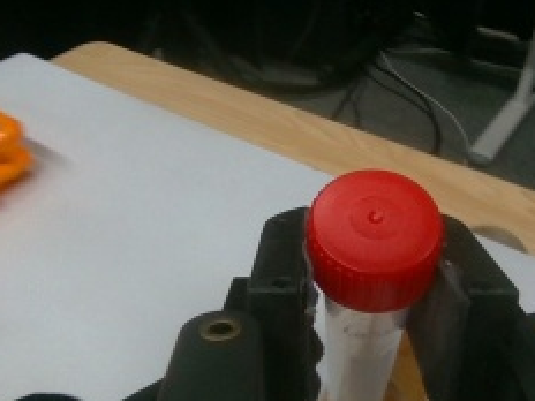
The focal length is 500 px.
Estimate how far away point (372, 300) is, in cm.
8.3
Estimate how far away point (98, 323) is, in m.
0.309
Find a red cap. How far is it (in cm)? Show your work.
Position in the image: (374, 243)
Endpoints: (374, 171), (374, 312)
Size in the image = 312 − 171 = 141 px
Actual size ≈ 2.4 cm
Depth = focal length × actual size / size in the image = 500 × 2.4 / 141 = 8.5 cm
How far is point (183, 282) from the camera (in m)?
0.333
